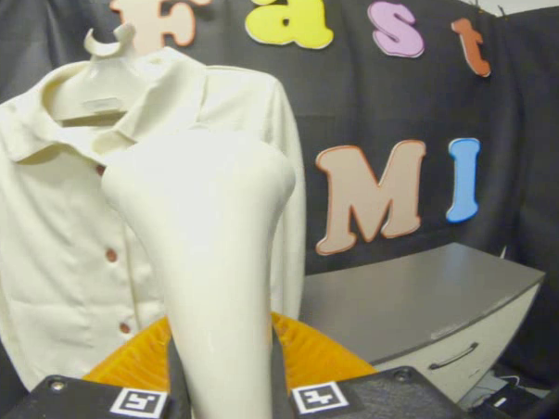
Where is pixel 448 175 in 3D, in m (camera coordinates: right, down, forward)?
(0.532, -0.107, 0.840)

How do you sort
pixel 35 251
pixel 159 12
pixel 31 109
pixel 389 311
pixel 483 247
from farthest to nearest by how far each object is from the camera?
1. pixel 483 247
2. pixel 159 12
3. pixel 389 311
4. pixel 35 251
5. pixel 31 109

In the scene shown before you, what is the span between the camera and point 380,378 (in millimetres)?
74

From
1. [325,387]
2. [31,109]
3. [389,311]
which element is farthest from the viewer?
[389,311]

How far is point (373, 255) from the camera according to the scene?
2.716ft

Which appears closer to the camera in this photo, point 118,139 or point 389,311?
point 118,139

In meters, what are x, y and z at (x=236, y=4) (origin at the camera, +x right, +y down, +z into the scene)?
(-0.086, -0.600, 0.602)

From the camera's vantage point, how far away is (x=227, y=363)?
0.096m

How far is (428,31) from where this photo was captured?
73.7 cm

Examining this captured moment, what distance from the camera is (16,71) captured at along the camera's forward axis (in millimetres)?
421

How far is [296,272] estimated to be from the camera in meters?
0.338

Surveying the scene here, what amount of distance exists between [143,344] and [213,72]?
315mm

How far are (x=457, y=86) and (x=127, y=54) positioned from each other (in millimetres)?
958

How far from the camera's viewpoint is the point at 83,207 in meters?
0.265

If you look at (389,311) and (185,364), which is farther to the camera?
(389,311)

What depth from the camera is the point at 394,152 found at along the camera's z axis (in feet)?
2.525

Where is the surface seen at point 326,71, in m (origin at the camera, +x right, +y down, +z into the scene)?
(0.132, -0.392, 0.689)

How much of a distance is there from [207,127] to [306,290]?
40.2 centimetres

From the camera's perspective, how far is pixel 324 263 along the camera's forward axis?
791 mm

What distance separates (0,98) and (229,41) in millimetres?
565

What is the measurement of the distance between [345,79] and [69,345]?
0.840 m

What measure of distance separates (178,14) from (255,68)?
0.262 m

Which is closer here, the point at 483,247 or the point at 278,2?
the point at 278,2
